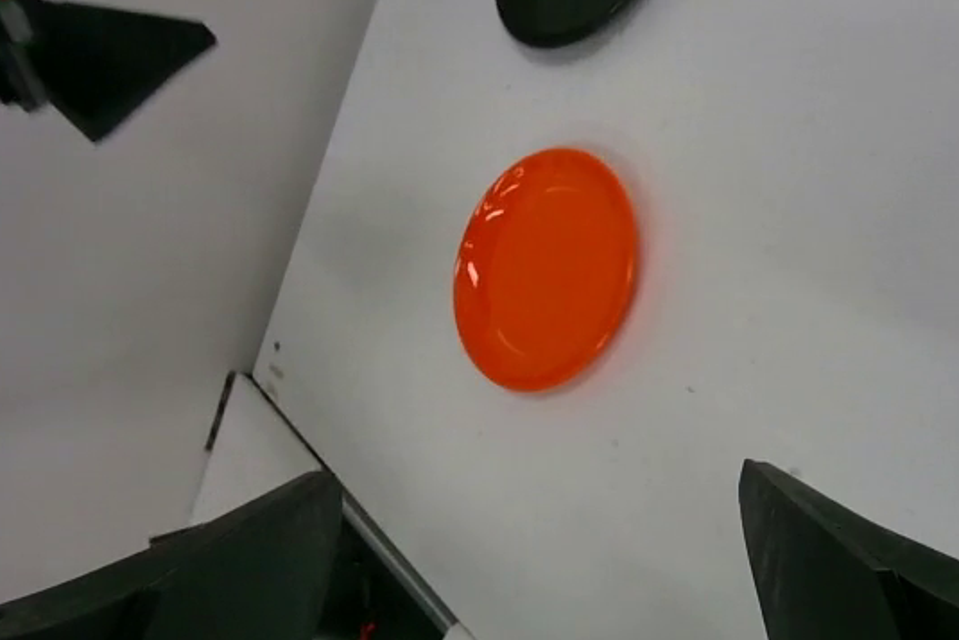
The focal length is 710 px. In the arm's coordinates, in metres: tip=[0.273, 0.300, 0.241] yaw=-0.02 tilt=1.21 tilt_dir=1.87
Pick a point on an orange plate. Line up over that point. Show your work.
Orange plate: pixel (547, 255)
Where the gripper would land: (874, 512)
Offset right in the image ~ -0.177 m
Offset up in the image ~ 0.166 m
Image right, in the arm's axes = (cos(yaw), sin(yaw)) = (cos(-0.02), sin(-0.02)) = (1.000, -0.020)
Image up, in the arm's axes = (-sin(yaw), cos(yaw)) = (0.020, 1.000)
Move = offset right * image right + offset up * image up = -0.177 * (1.000, -0.020) + 0.166 * (0.020, 1.000) = (-0.174, 0.170) m
Goal = tip + move = (0.273, 0.300) + (-0.174, 0.170) = (0.099, 0.470) m
Length of the move = sqrt((-0.174)**2 + 0.170**2) = 0.243 m
Lined up before moving (within 0.02 m)? 0.243 >= 0.02, so no
